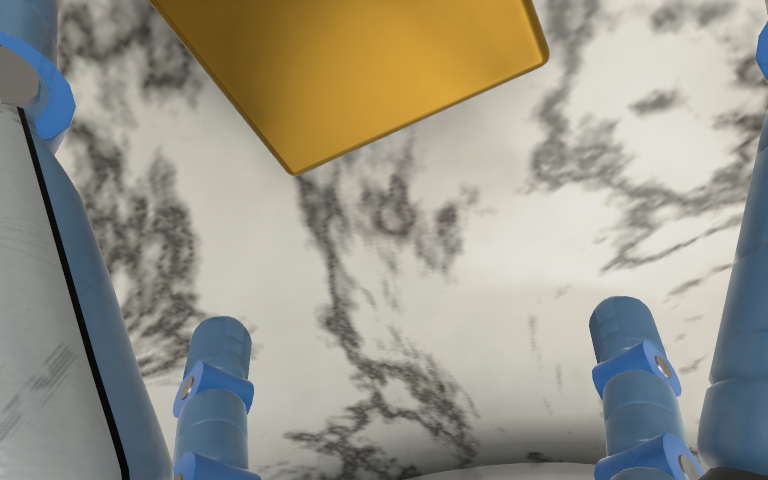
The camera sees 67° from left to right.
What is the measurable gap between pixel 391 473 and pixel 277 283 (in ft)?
0.786

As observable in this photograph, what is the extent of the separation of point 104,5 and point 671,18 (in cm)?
20.4

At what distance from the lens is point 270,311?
325 millimetres

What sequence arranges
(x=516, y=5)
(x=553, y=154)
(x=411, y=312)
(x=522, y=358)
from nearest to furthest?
(x=516, y=5) < (x=553, y=154) < (x=411, y=312) < (x=522, y=358)

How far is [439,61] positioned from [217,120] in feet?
0.342

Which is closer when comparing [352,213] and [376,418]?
[352,213]

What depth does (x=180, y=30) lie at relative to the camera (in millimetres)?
174

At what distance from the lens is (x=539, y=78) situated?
22.7 cm

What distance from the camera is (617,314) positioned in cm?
16.6

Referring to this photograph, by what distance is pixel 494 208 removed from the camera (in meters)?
0.273

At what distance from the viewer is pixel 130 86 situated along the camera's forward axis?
228 millimetres

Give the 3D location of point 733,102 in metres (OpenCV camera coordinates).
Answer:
(0.142, -0.056, 0.235)

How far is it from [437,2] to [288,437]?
1.138 feet

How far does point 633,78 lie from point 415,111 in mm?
96

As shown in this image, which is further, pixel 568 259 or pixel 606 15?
pixel 568 259

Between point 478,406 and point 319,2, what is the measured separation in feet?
1.003

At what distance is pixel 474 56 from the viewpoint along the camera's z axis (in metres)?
0.180

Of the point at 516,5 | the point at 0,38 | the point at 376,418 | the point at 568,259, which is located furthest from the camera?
the point at 376,418

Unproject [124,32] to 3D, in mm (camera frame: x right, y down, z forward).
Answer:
(-95, -76, 213)

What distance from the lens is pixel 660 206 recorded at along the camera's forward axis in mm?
273

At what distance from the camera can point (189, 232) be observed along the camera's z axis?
11.14 inches

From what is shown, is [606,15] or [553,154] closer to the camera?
[606,15]

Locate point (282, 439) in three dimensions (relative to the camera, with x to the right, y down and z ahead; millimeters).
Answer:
(-75, 148, 429)
